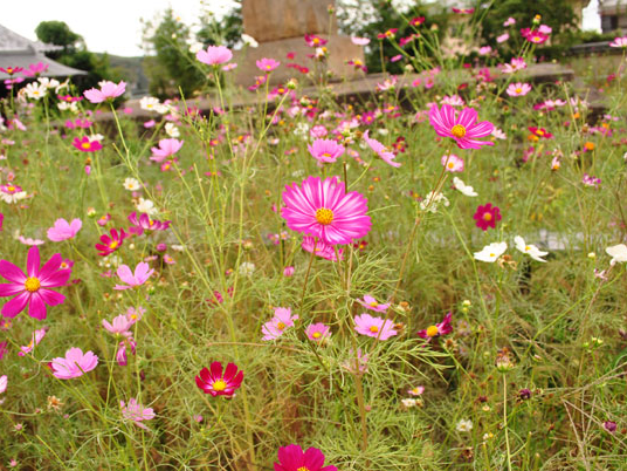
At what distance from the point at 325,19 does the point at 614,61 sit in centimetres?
570

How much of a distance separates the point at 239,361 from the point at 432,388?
0.54m

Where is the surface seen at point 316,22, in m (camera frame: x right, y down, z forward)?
(0.03, -2.01, 4.83)

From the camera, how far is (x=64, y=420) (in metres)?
1.06

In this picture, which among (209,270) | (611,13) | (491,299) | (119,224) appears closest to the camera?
(491,299)

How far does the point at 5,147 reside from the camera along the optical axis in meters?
2.40

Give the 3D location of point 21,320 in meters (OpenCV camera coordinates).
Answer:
(-0.84, 0.24, 1.44)

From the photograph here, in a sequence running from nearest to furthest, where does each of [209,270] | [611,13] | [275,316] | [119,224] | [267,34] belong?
[275,316] → [209,270] → [119,224] → [267,34] → [611,13]

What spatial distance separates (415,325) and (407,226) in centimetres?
39

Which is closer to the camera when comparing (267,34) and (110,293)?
(110,293)

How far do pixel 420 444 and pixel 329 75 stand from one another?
1371 millimetres

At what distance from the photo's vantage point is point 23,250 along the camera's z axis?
1.82 m

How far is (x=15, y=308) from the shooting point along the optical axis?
2.45 ft

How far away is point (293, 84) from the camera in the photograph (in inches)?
41.4

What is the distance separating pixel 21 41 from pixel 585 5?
40.6ft

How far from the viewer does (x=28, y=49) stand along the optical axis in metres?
11.5

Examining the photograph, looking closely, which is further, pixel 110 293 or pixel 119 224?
pixel 119 224

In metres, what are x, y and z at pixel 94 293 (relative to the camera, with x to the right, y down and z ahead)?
(-0.62, 0.16, 1.43)

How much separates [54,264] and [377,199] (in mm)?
1252

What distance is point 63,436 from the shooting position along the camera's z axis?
3.42 feet

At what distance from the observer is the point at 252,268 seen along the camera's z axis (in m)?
1.20

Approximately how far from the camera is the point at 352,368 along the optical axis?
775mm

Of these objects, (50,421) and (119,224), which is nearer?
(50,421)
